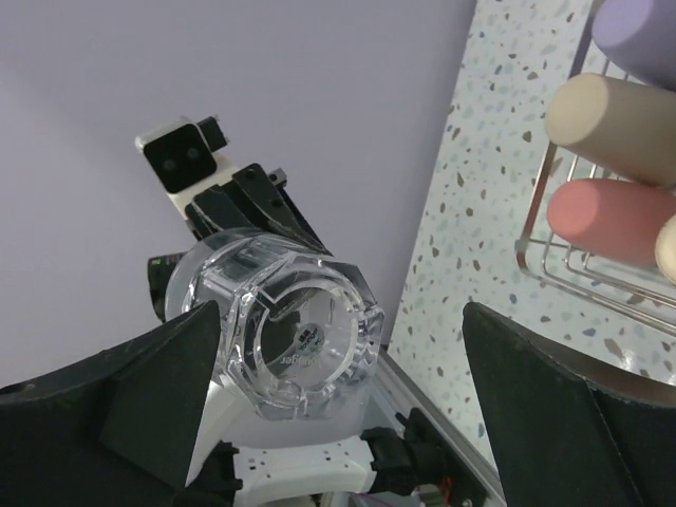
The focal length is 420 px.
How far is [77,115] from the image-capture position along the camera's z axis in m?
0.603

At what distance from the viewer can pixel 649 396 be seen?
64 mm

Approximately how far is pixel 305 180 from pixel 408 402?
1.486 feet

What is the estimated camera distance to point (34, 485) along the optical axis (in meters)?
0.063

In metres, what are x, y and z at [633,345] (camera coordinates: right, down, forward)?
(0.300, 0.090, 0.429)

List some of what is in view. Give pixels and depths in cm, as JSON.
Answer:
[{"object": "lavender cup", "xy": [634, 26], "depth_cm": 32.8}]

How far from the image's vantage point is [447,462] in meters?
0.648

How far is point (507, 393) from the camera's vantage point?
0.108 metres

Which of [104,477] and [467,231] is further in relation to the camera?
[467,231]

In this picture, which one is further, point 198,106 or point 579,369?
point 198,106

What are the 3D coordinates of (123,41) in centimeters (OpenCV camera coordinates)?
(-32.3, -31.6, 59.5)

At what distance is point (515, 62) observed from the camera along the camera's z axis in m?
0.625

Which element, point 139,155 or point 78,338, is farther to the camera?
point 78,338

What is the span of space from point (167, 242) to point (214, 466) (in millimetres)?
370

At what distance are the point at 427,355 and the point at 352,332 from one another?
618 millimetres

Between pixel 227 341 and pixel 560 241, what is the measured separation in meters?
0.491

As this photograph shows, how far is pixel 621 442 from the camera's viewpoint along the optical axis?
64 millimetres

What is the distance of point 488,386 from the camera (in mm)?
122
